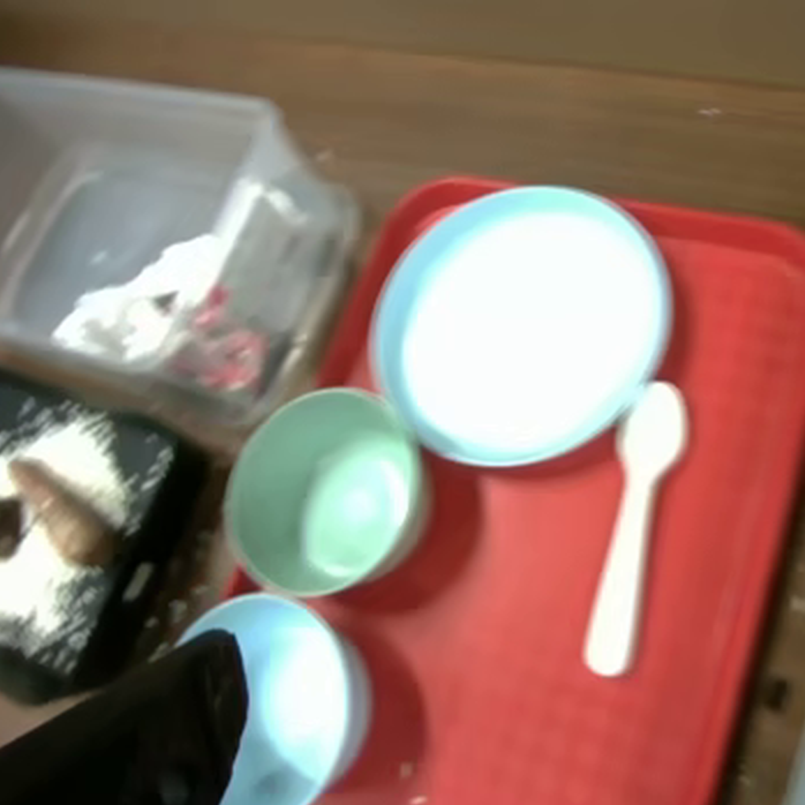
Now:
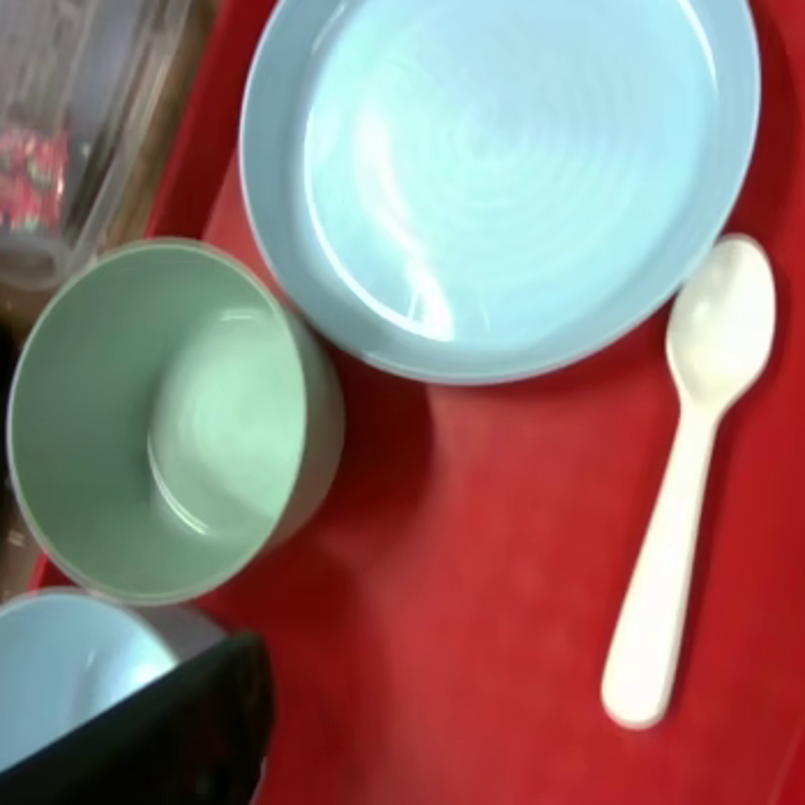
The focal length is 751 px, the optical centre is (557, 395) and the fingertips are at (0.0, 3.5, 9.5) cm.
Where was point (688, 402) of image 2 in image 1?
[633, 477]
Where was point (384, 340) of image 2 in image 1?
[453, 445]
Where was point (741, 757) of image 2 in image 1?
[676, 694]
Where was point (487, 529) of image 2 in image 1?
[515, 560]
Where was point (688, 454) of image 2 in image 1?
[635, 507]
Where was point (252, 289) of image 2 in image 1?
[383, 415]
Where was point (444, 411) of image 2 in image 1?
[487, 490]
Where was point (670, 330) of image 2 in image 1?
[618, 438]
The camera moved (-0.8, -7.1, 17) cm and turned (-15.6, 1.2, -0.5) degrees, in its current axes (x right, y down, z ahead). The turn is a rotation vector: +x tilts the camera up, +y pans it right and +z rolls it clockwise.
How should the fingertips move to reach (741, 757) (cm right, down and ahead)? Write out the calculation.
Same point in image 1: (676, 694)
Lens distortion: small
Corrected for the turn = (676, 694) rotated by (15.6, -1.2, 0.5) degrees = (651, 476)
Shift in y = 476 - 757 = -281 px
Pixels from centre = 476 - 395 = 81 px
Depth = (focal length * move down - pixels from centre * move ahead) / shift = (751 * (-7.1) - 81 * 17) / (-281) = (-5332.1 - 1377) / (-281) = -6709.1 / (-281) = 23.9 cm
Right of the camera = (x - centre x) * depth / focal length = (741 - 557) * 23.9 / 751 = 5.9 cm
Down from the camera = (y - centre y) * depth / focal length = (757 - 395) * 23.9 / 751 = 11.5 cm
Offset = (right, down, depth) - fingertips = (5.9, 11.5, 23.9) - (0.0, 3.5, 9.5) = (5.9, 8.0, 14.4) cm
If I closed now, would that point be between the fingertips? no
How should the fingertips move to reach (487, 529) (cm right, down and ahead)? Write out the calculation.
Same point in image 1: (515, 560)
Lens distortion: small
Corrected for the turn = (515, 560) rotated by (15.6, -1.2, 0.5) degrees = (500, 353)
Shift in y = 353 - 529 = -176 px
Pixels from centre = 353 - 395 = -42 px
Depth = (focal length * move down - pixels from centre * move ahead) / shift = (751 * (-7.1) - (-42) * 17) / (-176) = (-5332.1 - (-714)) / (-176) = -4618.1 / (-176) = 26.2 cm
Right of the camera = (x - centre x) * depth / focal length = (487 - 557) * 26.2 / 751 = -2.4 cm
Down from the camera = (y - centre y) * depth / focal length = (529 - 395) * 26.2 / 751 = 4.7 cm
Offset = (right, down, depth) - fingertips = (-2.4, 4.7, 26.2) - (0.0, 3.5, 9.5) = (-2.4, 1.2, 16.7) cm
If I closed now, would that point be between the fingertips? no
